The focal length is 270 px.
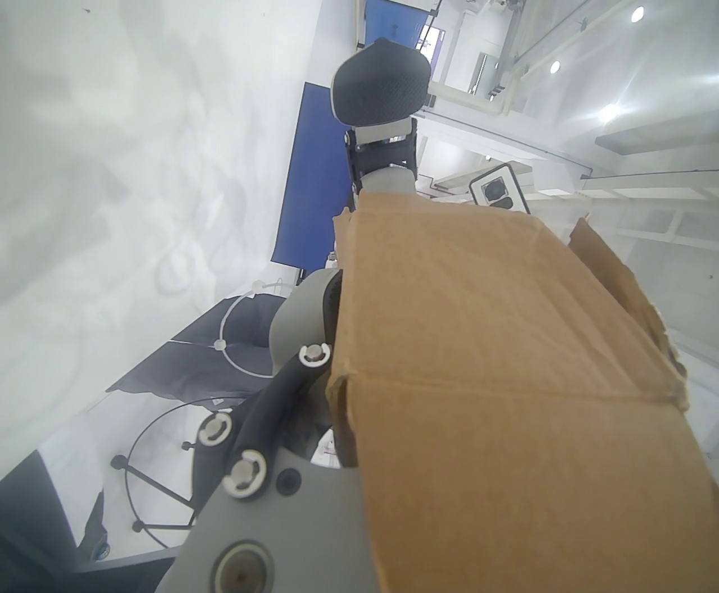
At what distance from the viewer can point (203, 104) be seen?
0.22 meters

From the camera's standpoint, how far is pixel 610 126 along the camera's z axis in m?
4.64

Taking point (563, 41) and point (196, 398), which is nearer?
point (196, 398)

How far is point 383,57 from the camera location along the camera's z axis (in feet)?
0.46

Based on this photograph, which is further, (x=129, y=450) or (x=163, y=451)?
(x=163, y=451)

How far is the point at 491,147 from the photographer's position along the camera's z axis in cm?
623.5

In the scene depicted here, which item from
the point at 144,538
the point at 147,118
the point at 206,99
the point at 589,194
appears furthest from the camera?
the point at 589,194

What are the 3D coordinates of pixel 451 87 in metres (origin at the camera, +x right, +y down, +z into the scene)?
(2.236, -4.549, 5.628)

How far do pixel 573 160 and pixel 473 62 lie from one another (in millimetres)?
3210

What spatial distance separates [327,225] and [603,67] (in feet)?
22.67

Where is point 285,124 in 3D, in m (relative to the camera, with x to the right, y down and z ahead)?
(-0.110, -0.297, 0.457)

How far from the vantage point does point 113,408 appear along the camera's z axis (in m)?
1.08

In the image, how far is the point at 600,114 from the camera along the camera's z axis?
15.368 ft

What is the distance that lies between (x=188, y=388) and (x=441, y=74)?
816.4 cm

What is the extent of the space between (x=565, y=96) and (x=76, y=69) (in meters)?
7.81

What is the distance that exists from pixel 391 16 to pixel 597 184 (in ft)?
17.17

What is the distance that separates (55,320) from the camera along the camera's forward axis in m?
0.14

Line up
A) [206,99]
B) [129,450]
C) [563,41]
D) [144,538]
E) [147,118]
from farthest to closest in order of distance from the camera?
[563,41], [144,538], [129,450], [206,99], [147,118]

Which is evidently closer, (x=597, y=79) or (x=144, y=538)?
(x=144, y=538)

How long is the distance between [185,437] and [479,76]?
27.620 feet

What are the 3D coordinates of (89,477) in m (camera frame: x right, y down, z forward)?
(-0.598, 0.416, 0.563)

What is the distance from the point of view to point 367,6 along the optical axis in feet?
11.97

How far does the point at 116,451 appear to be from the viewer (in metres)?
1.15
